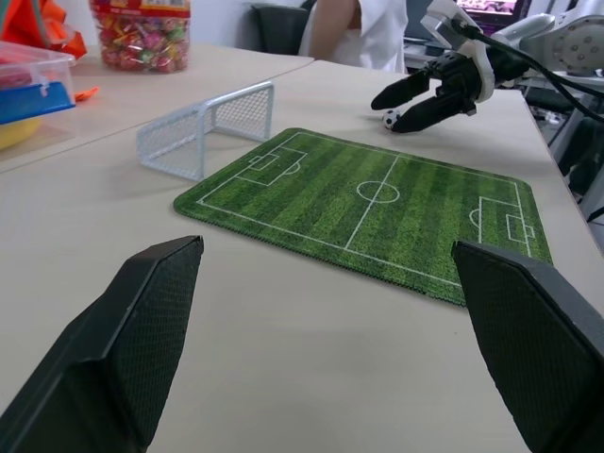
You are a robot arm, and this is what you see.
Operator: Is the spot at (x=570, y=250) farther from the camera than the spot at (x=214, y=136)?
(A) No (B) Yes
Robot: (A) No
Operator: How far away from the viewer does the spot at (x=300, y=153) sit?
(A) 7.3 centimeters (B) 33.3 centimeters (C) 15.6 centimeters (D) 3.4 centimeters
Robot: (B) 33.3 centimeters
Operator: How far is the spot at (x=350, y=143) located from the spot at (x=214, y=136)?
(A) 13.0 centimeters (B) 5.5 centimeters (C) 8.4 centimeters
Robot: (A) 13.0 centimeters
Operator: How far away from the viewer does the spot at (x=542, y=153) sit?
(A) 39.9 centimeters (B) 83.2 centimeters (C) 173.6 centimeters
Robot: (A) 39.9 centimeters
